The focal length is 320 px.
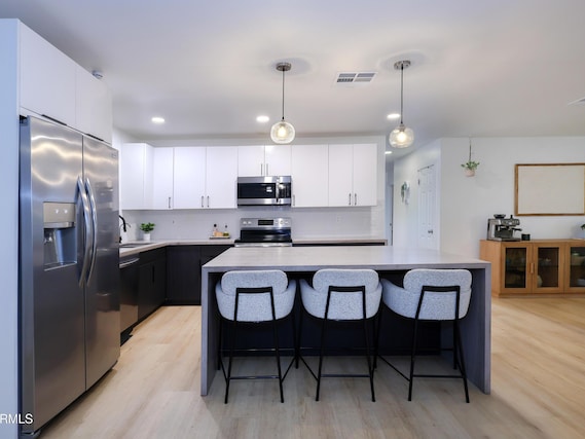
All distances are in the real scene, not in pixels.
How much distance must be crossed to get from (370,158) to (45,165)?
3840mm

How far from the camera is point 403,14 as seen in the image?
201 cm

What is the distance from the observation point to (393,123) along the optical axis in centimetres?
434

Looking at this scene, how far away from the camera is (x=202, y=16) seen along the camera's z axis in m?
2.00

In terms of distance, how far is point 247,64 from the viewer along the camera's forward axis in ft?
8.56

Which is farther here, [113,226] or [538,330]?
[538,330]

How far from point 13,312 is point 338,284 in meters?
1.80

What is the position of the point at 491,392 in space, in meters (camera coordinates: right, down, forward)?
(1.39, 1.21, 2.26)

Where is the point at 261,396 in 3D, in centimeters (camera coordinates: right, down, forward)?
(-21, 121, 219)

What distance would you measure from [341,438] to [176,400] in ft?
3.66

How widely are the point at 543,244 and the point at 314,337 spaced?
413 cm

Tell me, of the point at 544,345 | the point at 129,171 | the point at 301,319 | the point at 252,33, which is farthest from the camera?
the point at 129,171

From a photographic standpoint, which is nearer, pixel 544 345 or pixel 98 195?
pixel 98 195

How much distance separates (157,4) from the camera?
188 cm

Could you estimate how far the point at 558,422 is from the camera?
194 centimetres

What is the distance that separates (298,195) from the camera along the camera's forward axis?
4623 millimetres

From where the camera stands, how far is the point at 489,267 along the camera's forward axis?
224 cm

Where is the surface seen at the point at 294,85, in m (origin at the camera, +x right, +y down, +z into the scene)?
(0.02, -1.27, 3.04)

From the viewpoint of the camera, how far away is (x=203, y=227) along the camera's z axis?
4.99 metres

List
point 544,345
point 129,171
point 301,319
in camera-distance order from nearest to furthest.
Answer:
point 301,319 → point 544,345 → point 129,171

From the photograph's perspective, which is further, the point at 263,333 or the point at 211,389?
the point at 263,333

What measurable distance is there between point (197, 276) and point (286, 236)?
1.37 meters

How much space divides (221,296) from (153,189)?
3.18 m
